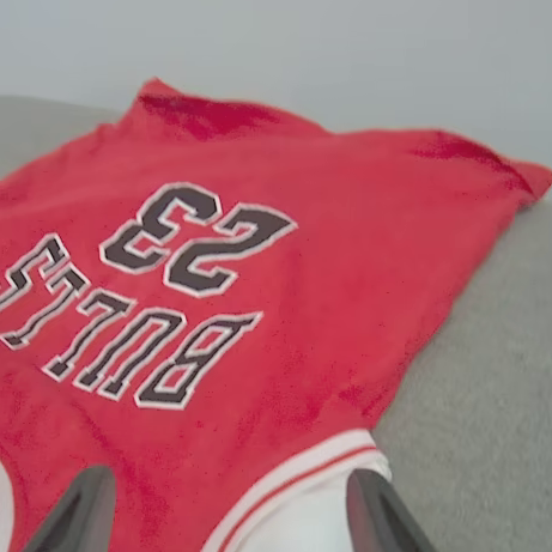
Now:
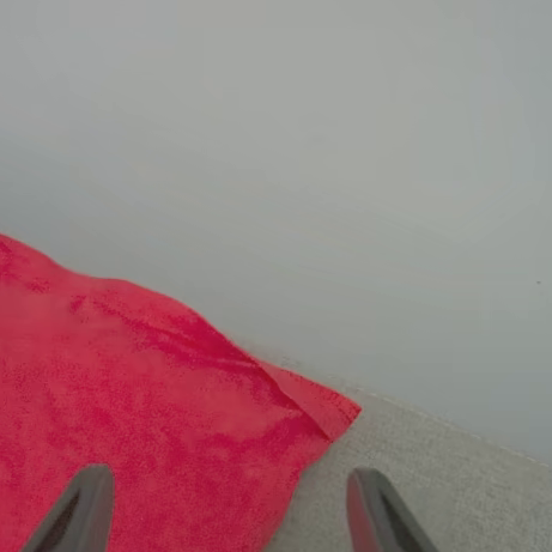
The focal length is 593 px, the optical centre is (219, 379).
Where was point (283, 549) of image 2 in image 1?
[516, 241]
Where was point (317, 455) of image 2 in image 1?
[526, 201]
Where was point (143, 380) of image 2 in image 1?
[402, 165]
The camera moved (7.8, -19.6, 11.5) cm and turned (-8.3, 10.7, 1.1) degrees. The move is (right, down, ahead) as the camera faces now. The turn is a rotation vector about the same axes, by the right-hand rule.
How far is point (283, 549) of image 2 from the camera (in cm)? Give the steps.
Same point in image 1: (516, 241)
Lens distortion: small
Corrected for the turn = (516, 241) rotated by (8.3, -10.7, -1.1) degrees = (394, 156)
Shift in y = 156 − 549 = -393 px
Pixels from centre = 156 − 379 = -223 px
Depth = (focal length × move down − pixels from centre × move ahead) / shift = (593 × (-19.6) − (-223) × 11.5) / (-393) = (-11622.8 − (-2564.5)) / (-393) = -9058.3 / (-393) = 23.0 cm
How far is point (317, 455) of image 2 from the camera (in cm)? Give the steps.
Same point in image 1: (526, 201)
Lens distortion: small
Corrected for the turn = (526, 201) rotated by (8.3, -10.7, -1.1) degrees = (405, 115)
Shift in y = 115 − 455 = -340 px
Pixels from centre = 115 − 379 = -264 px
Depth = (focal length × move down − pixels from centre × move ahead) / shift = (593 × (-19.6) − (-264) × 11.5) / (-340) = (-11622.8 − (-3036)) / (-340) = -8586.8 / (-340) = 25.3 cm
